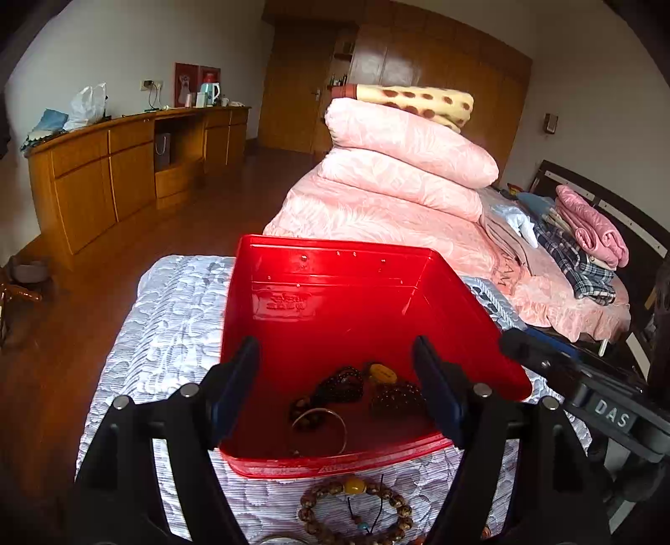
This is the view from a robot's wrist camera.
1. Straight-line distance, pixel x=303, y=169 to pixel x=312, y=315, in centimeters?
About 277.6cm, straight-line.
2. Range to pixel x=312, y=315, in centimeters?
Roughly 28.7cm.
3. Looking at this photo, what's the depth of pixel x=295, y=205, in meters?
Approximately 0.722m.
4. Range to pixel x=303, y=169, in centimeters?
The depth is 273.9cm.
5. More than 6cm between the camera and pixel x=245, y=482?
Yep
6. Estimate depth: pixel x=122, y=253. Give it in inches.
It's about 39.3in away.
